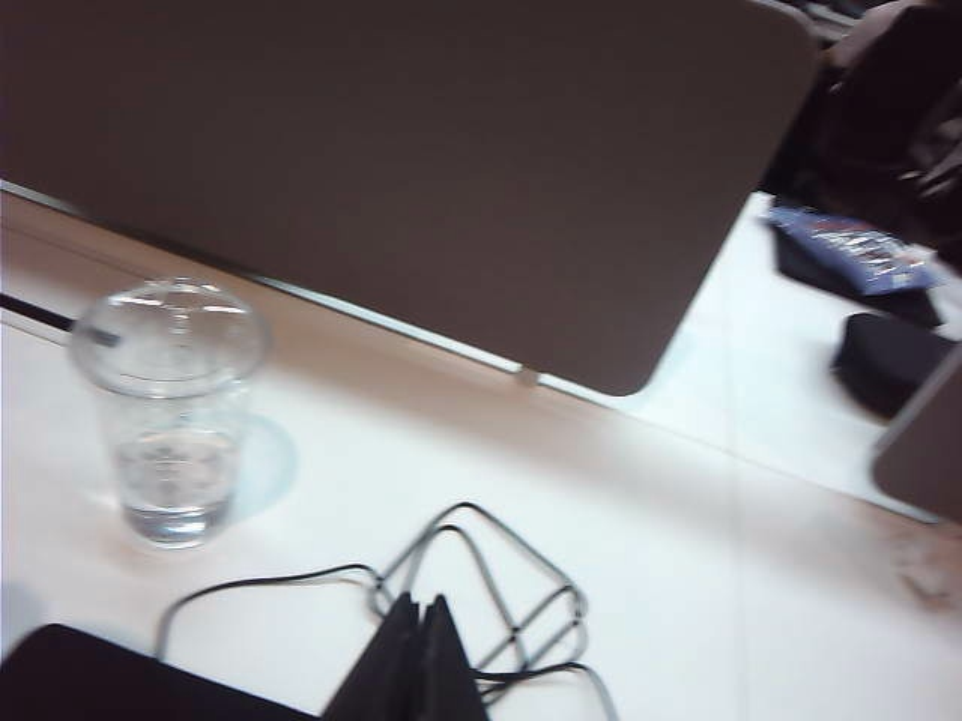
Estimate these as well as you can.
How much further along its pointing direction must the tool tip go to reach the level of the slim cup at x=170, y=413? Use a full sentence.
The forward distance from the fingertips along the tool axis to the slim cup at x=170, y=413 is 21.1 cm.

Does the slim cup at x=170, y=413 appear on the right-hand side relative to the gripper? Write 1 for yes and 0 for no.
0

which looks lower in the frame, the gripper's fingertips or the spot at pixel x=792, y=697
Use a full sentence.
In the frame, the spot at pixel x=792, y=697 appears lower than the gripper's fingertips.

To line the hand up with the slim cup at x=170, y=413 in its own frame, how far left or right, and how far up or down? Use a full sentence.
The in-plane displacement from the gripper axis to the slim cup at x=170, y=413 amounts to 15.4 cm left and 12.0 cm down.

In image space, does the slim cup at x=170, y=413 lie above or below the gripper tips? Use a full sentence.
The slim cup at x=170, y=413 appears above the gripper tips in the shot.

